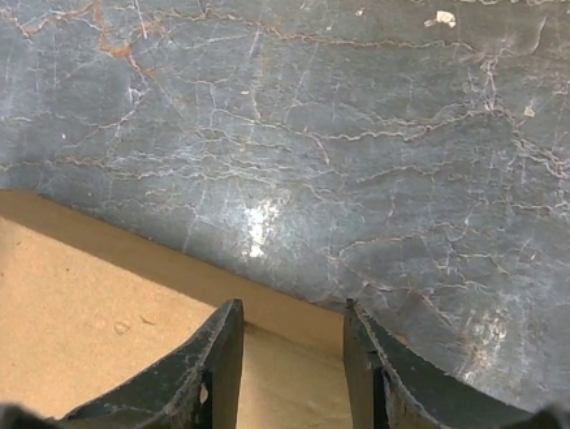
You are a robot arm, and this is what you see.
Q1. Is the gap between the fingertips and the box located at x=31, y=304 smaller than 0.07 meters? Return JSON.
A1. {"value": false}

